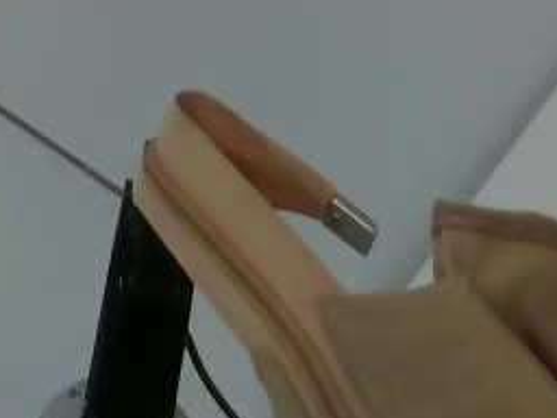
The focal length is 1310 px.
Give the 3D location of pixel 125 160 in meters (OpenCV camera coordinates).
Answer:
(-0.097, -0.031, 0.828)

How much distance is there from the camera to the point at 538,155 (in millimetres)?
802

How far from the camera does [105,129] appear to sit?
820mm

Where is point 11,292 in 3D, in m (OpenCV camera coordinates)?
(-0.170, 0.053, 0.830)

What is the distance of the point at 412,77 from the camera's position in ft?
2.78

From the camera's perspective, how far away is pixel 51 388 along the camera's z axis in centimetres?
84.8

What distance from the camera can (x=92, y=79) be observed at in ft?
2.66

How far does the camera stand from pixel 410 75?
2.778 feet

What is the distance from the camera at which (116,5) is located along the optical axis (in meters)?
0.80

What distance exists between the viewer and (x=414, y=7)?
0.84 metres

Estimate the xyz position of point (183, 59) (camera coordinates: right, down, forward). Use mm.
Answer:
(-59, -92, 818)

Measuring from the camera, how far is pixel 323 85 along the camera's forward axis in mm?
839
